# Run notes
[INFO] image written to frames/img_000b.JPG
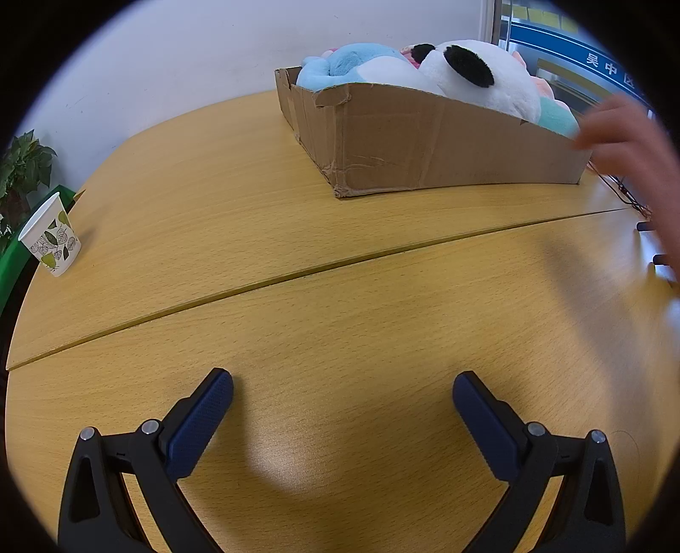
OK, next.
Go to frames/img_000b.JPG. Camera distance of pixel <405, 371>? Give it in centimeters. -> 13.0
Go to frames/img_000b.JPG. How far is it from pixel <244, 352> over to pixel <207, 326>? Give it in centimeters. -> 2.9
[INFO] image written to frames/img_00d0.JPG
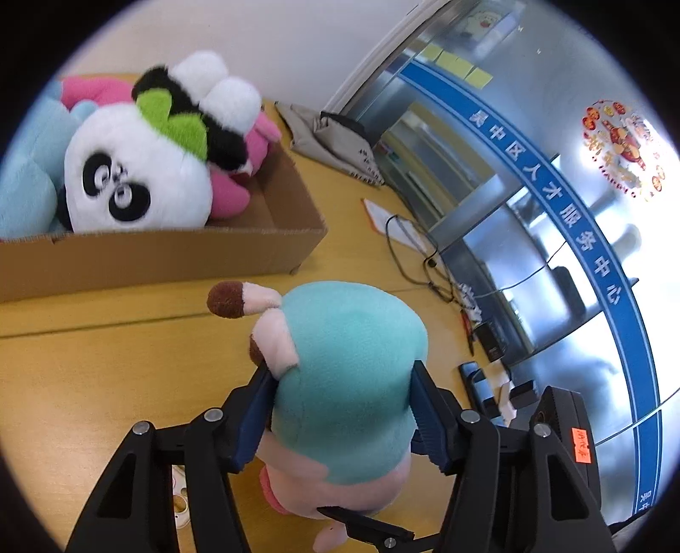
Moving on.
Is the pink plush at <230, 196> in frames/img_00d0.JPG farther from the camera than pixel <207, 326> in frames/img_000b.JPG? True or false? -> true
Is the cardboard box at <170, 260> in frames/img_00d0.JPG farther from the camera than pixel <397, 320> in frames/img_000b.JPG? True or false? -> true
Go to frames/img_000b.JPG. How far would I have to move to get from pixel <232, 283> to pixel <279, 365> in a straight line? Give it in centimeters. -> 6.0
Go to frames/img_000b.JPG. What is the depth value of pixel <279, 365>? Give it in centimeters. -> 12.9
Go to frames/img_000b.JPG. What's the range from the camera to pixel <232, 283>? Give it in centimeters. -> 15.2
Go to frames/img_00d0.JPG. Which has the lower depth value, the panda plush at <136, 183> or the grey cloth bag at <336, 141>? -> panda plush
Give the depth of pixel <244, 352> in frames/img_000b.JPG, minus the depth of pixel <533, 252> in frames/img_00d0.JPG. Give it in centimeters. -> -39.9
